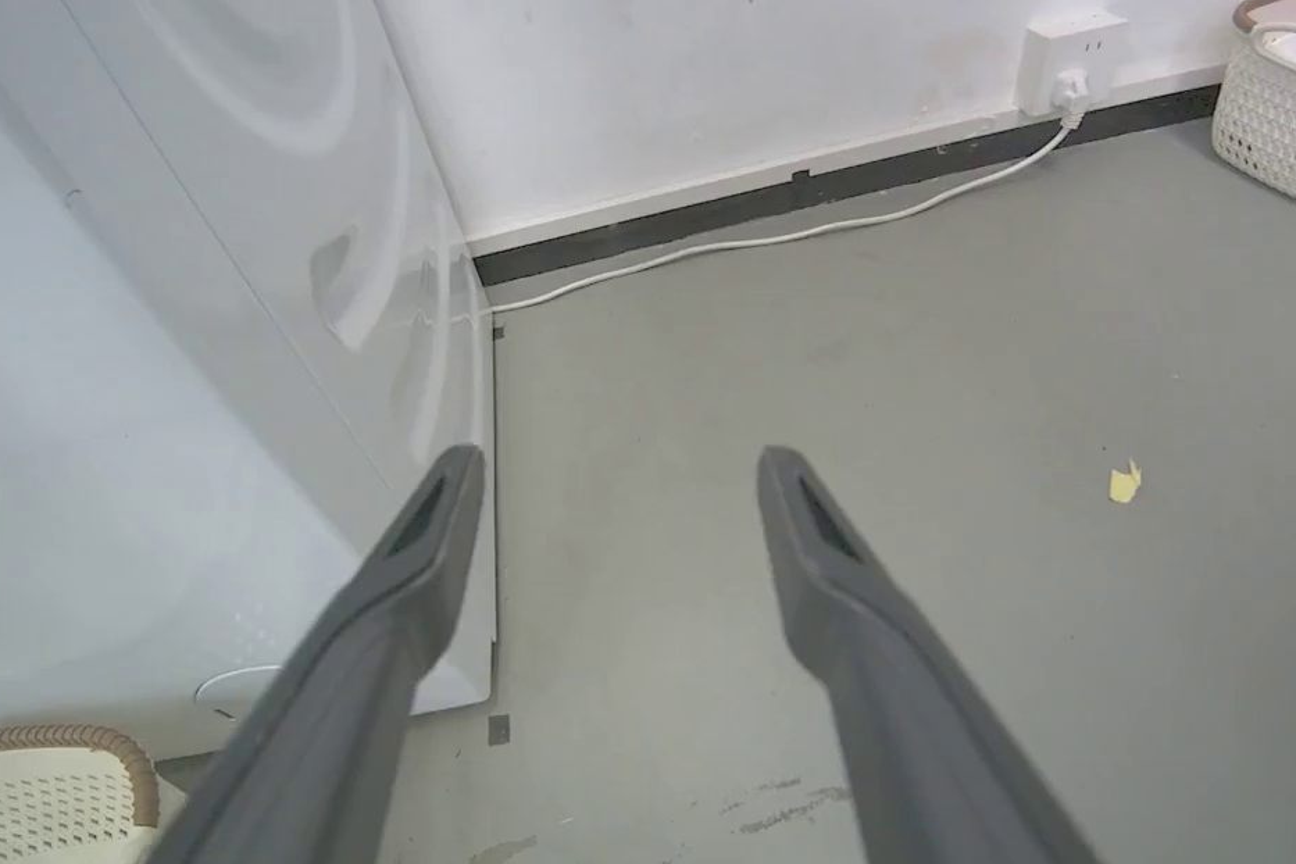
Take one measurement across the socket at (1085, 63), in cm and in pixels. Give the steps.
True size ~ 10.8 cm
Edge pixels: (1021, 63), (1121, 63)
Size in the image = 1121 - 1021 = 100 px
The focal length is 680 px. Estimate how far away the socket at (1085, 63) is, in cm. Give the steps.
Depth = focal length * true size / size in the image = 680 * 10.8 / 100 = 73.4 cm
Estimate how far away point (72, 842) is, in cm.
46.3
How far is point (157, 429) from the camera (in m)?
0.250
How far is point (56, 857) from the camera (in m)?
0.468
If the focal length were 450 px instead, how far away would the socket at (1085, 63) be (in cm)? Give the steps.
Depth = focal length * true size / size in the image = 450 * 10.8 / 100 = 48.6 cm
